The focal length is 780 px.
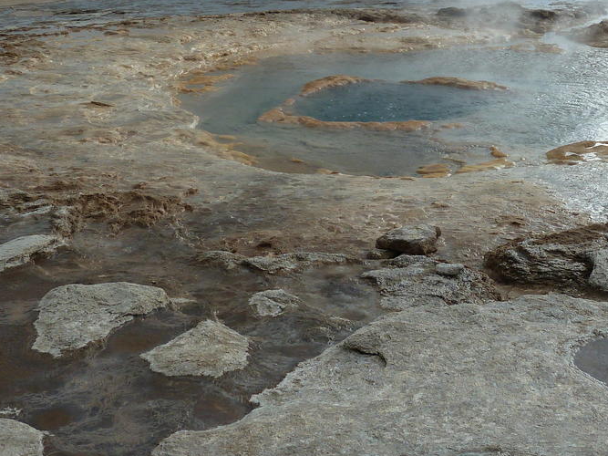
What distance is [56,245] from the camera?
18.2 feet

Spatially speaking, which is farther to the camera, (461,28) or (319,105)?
(461,28)

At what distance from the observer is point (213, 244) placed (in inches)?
219

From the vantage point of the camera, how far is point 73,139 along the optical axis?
27.9 feet

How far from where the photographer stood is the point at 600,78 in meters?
12.1

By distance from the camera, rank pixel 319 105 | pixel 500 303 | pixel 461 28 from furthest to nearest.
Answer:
1. pixel 461 28
2. pixel 319 105
3. pixel 500 303

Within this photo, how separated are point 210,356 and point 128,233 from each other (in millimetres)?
2052

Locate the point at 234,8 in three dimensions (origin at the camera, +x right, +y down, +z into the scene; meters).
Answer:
(-2.00, -6.34, 22.22)

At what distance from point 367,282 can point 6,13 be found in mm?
19860

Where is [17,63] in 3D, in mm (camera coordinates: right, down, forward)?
(-4703, -2742, 13134)

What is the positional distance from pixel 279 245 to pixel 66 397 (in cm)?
198

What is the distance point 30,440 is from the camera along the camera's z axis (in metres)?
3.49

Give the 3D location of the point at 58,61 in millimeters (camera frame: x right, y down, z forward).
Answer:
(-4093, -2812, 13273)

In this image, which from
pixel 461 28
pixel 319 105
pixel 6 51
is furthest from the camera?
pixel 461 28

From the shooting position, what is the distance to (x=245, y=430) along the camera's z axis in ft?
11.2

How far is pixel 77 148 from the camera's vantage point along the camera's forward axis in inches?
321

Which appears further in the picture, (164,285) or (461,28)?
(461,28)

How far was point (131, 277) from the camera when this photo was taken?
508cm

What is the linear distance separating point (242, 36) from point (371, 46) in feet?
9.59

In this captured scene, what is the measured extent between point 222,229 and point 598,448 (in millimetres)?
3365

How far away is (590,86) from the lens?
11581 mm

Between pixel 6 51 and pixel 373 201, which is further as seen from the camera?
pixel 6 51

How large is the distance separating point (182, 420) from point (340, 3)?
21772 millimetres
